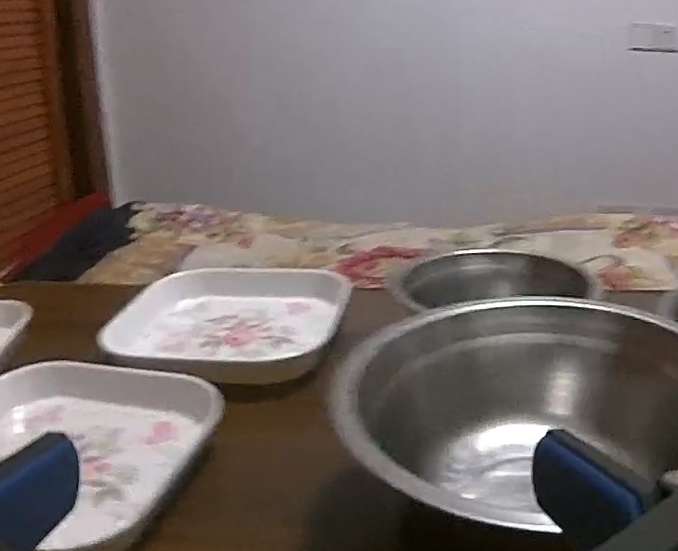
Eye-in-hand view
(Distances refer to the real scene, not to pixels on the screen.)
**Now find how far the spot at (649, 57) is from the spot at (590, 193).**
1.7 ft

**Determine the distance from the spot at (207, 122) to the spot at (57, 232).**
3.9 ft

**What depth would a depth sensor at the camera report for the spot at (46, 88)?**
4.4 ft

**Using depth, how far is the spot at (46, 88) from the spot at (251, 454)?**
4.1 ft

